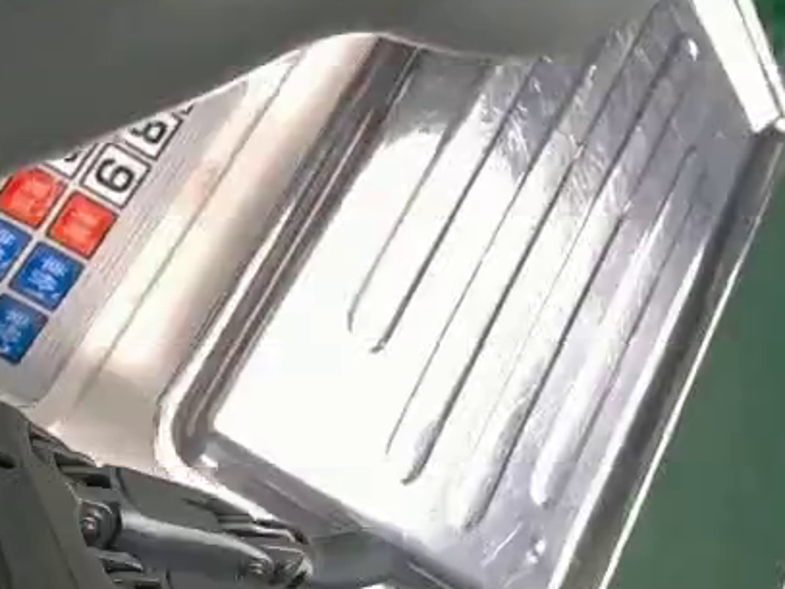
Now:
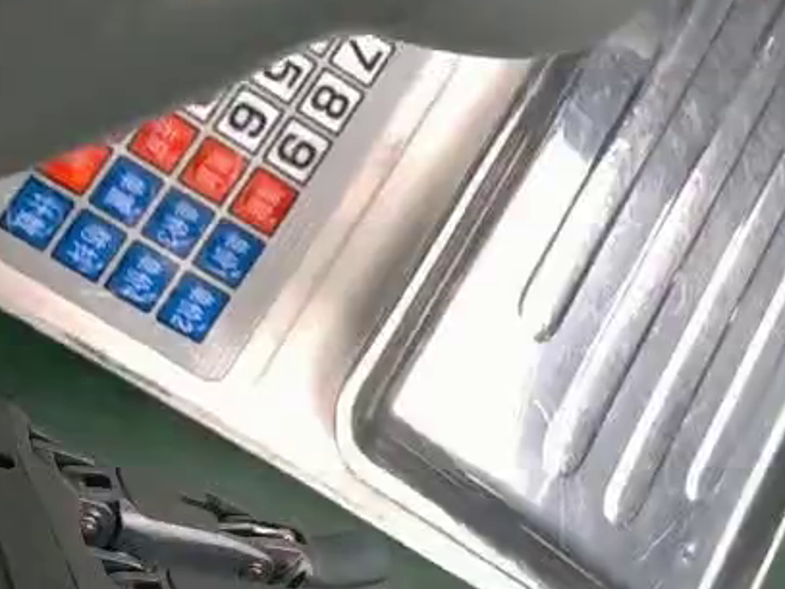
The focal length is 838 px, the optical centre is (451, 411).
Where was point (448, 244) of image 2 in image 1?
[266, 262]
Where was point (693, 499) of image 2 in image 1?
[539, 500]
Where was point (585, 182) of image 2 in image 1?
[410, 201]
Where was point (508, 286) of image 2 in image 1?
[337, 295]
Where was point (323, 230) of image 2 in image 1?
[142, 251]
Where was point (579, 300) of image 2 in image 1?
[411, 308]
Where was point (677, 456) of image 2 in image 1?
[520, 460]
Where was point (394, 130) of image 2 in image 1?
[211, 157]
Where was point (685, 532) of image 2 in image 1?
[533, 531]
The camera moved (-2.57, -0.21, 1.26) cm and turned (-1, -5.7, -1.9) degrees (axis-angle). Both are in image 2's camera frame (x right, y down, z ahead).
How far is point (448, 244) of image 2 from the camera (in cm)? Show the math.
Match in image 1: (266, 262)
Lens distortion: small
Without the rotation = (266, 262) rotated by (1, 5.7, 1.9) degrees = (357, 245)
Disparity in x = 357 − 448 = -91 px
Pixels from centre = 357 − 451 = -94 px
Depth = (focal length × move right − pixels from centre × move ahead) ÷ disparity = (838 × (-2.57) − (-94) × 1.26) ÷ (-91) = (-2153.66 − (-118.44)) ÷ (-91) = -2035.22 ÷ (-91) = 22.4 cm
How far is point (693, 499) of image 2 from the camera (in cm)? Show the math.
Match in image 1: (539, 500)
Lens distortion: small
Without the rotation = (539, 500) rotated by (1, 5.7, 1.9) degrees = (621, 491)
Disparity in x = 621 − 693 = -72 px
Pixels from centre = 621 − 451 = 170 px
Depth = (focal length × move right − pixels from centre × move ahead) ÷ disparity = (838 × (-2.57) − 170 × 1.26) ÷ (-72) = (-2153.66 − 214.2) ÷ (-72) = -2367.86 ÷ (-72) = 32.9 cm
